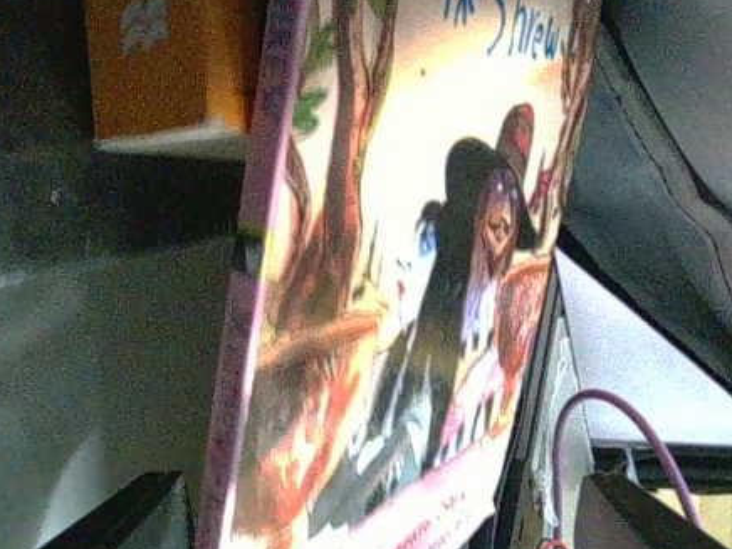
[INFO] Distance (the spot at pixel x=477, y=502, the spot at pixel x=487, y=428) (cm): 3
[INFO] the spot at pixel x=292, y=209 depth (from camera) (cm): 9
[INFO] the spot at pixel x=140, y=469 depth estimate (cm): 14
